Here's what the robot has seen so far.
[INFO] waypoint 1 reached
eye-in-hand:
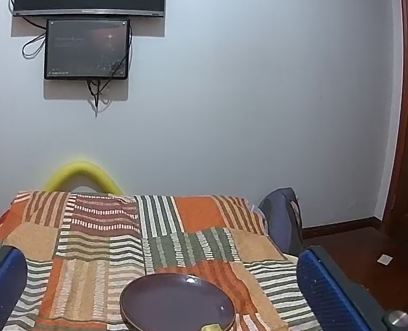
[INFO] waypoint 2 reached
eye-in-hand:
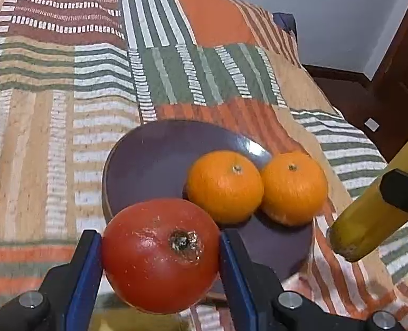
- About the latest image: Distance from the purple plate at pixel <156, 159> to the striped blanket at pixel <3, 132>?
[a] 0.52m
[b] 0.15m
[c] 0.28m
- [b] 0.15m
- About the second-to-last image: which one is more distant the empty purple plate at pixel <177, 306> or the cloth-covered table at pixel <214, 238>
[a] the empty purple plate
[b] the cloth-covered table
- [b] the cloth-covered table
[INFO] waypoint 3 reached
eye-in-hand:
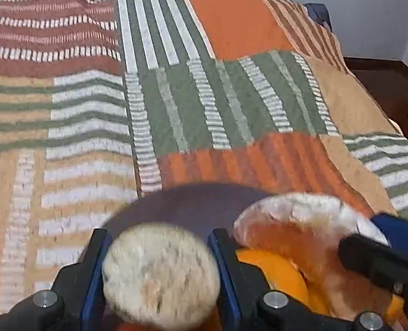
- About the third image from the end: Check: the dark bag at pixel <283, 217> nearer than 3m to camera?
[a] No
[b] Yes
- [b] Yes
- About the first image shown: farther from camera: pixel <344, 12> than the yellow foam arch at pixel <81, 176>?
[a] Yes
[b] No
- [a] Yes
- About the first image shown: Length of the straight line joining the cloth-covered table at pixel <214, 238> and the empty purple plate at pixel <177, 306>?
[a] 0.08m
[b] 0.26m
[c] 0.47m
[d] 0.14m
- [b] 0.26m
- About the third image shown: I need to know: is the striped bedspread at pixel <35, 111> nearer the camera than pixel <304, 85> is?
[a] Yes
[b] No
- [a] Yes
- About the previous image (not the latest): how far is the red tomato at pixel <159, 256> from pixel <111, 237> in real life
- 0.02m.
